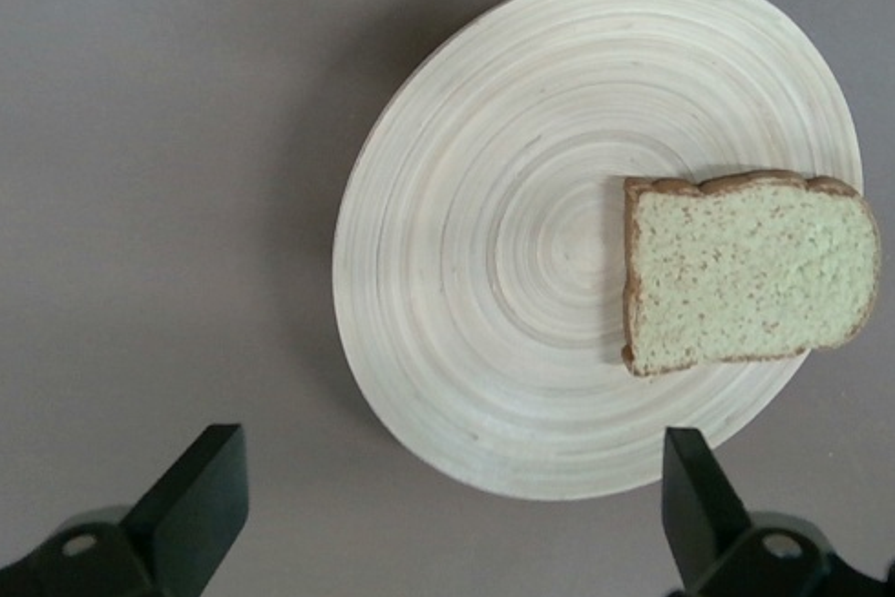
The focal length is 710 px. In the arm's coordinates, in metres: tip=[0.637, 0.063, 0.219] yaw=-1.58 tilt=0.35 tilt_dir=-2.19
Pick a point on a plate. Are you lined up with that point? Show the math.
Plate: pixel (479, 230)
Going straight down, the gripper lands at: (363, 228)
Offset right in the picture ≈ 0.063 m
Offset up in the picture ≈ -0.016 m
Picture right, in the arm's axes = (cos(yaw), sin(yaw)) = (cos(-1.58), sin(-1.58)) = (-0.009, -1.000)
Picture up, in the arm's axes = (-sin(yaw), cos(yaw)) = (1.000, -0.009)
Move = offset right · picture right + offset up · picture up = 0.063 · (-0.009, -1.000) + (-0.016) · (1.000, -0.009) = (-0.017, -0.063) m
New position = tip + move = (0.637, 0.063) + (-0.017, -0.063) = (0.620, 0.000) m
Length of the move = √((-0.017)² + (-0.063)²) = 0.065 m
Lined up (within 0.02 m)? 0.065 ≥ 0.02, so no
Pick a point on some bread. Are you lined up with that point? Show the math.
Bread: pixel (755, 265)
Going straight down, the gripper lands at: (363, 228)
Offset right in the picture ≈ 0.217 m
Offset up in the picture ≈ -0.047 m
Picture right, in the arm's axes = (cos(yaw), sin(yaw)) = (cos(-1.58), sin(-1.58)) = (-0.009, -1.000)
Picture up, in the arm's axes = (-sin(yaw), cos(yaw)) = (1.000, -0.009)
Move = offset right · picture right + offset up · picture up = 0.217 · (-0.009, -1.000) + (-0.047) · (1.000, -0.009) = (-0.049, -0.217) m
New position = tip + move = (0.637, 0.063) + (-0.049, -0.217) = (0.588, -0.154) m
Length of the move = √((-0.049)² + (-0.217)²) = 0.222 m
Lined up (within 0.02 m)? 0.222 ≥ 0.02, so no
